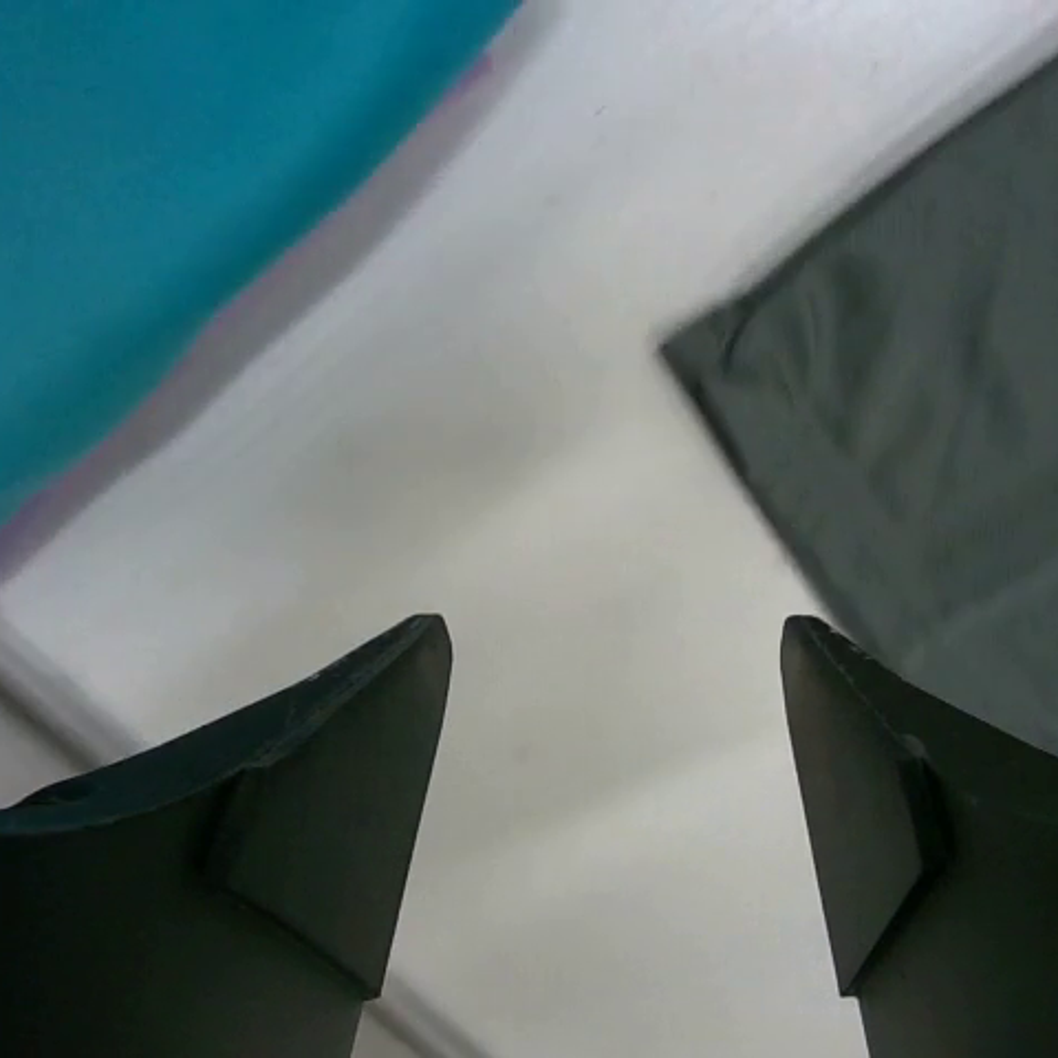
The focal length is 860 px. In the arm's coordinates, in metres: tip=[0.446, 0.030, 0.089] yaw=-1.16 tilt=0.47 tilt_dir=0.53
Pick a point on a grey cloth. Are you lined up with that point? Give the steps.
Grey cloth: at (1039, 408)
Going straight down, the gripper lands at: (637, 485)
Gap right in the image ≈ 0.096 m
Gap up in the image ≈ 0.022 m
Image right, in the arm's axes = (cos(yaw), sin(yaw)) = (cos(-1.16), sin(-1.16)) = (0.399, -0.917)
Image up, in the arm's axes = (-sin(yaw), cos(yaw)) = (0.917, 0.399)
Move = gap right × image right + gap up × image up = 0.096 × (0.399, -0.917) + 0.022 × (0.917, 0.399) = (0.058, -0.079) m
Goal = tip + move = (0.446, 0.030) + (0.058, -0.079) = (0.504, -0.049) m
Length of the move = √(0.058² + (-0.079)²) = 0.098 m
Lined up (within 0.02 m)? 0.098 ≥ 0.02, so no
